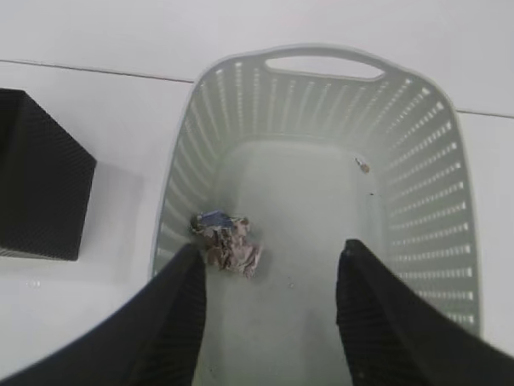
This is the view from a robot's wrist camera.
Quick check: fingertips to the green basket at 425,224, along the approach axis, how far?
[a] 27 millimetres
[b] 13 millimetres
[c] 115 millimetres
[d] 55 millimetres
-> c
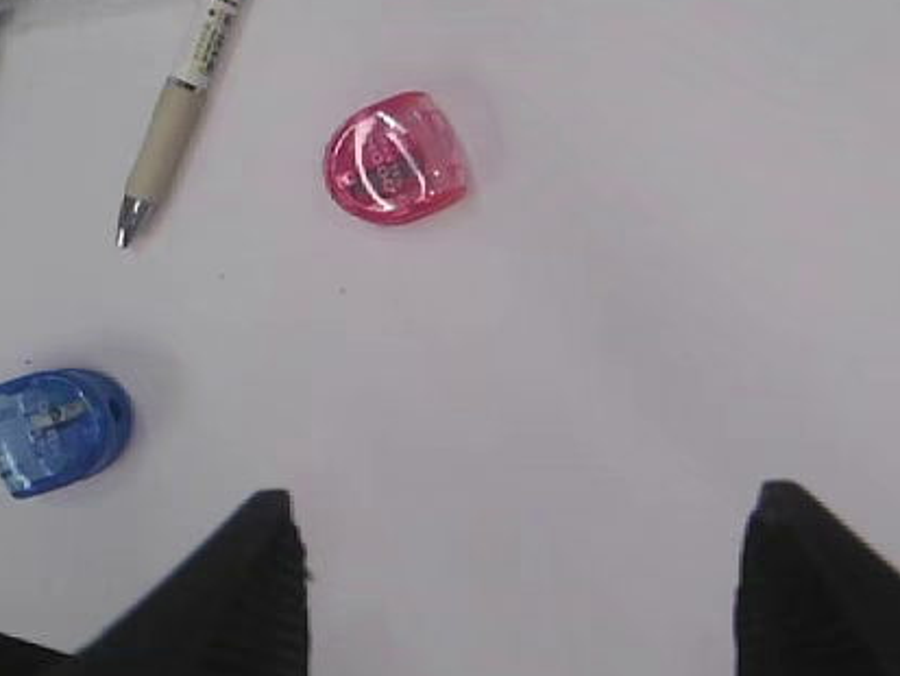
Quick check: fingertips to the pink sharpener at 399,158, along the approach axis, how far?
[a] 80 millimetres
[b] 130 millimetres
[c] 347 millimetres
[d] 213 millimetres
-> d
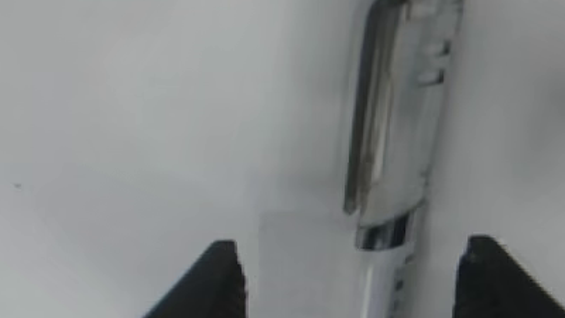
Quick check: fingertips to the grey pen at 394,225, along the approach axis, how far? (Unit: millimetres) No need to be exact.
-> 6 millimetres
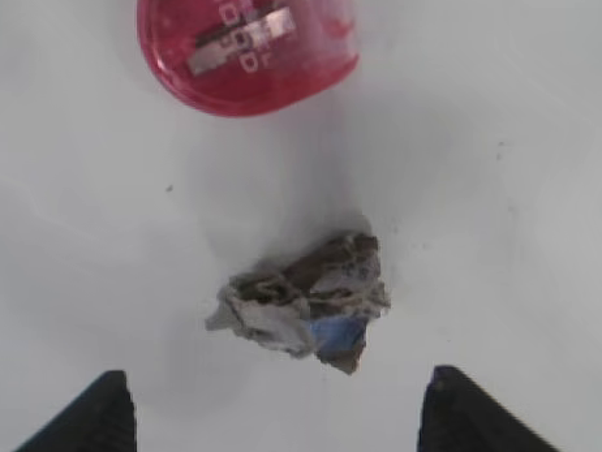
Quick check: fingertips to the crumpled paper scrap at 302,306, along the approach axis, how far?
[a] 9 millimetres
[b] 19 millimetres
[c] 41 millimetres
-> b
